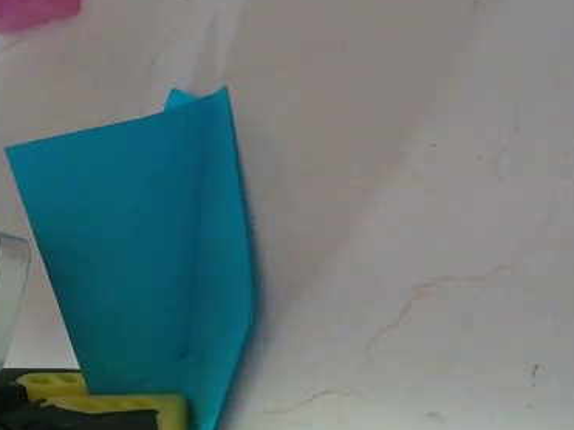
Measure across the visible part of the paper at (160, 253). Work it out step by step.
Physical size ~ 12.2 cm
Endpoints: (117, 124), (217, 420)
Size in pixels = sqrt((217 - 117)**2 + (420 - 124)**2) = 312 px
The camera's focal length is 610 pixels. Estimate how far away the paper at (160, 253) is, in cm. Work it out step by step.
Depth = focal length * physical size / size in pixels = 610 * 12.2 / 312 = 23.9 cm
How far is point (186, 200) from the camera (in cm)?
24.5
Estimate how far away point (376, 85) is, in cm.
19.9
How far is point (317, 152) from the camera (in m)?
0.216
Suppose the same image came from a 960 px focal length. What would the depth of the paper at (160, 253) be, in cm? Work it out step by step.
Depth = focal length * physical size / size in pixels = 960 * 12.2 / 312 = 37.5 cm
